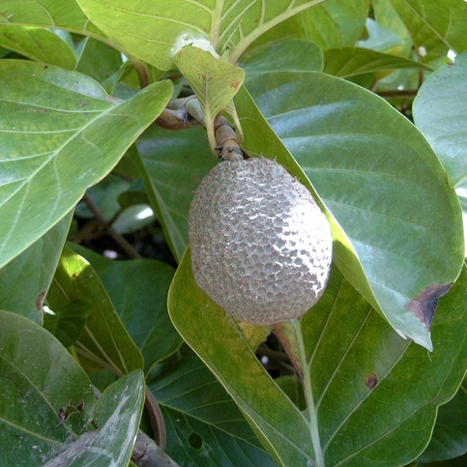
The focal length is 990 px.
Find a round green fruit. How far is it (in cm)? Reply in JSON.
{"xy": [258, 242], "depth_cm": 34.1}
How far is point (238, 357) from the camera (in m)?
0.400
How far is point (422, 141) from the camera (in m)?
0.371
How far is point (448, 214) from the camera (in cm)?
35.7
